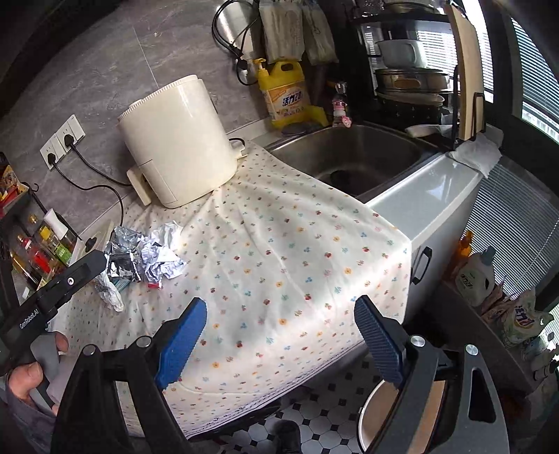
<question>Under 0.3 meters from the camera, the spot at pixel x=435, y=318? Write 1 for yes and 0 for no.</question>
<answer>0</answer>
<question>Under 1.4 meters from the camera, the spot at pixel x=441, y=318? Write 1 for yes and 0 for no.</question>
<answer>1</answer>
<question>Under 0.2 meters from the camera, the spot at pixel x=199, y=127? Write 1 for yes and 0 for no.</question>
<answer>0</answer>
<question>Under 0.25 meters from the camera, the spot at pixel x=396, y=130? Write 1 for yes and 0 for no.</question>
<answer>0</answer>
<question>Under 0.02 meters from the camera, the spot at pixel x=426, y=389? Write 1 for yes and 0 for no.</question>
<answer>0</answer>
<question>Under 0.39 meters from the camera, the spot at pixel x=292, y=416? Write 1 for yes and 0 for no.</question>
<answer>0</answer>
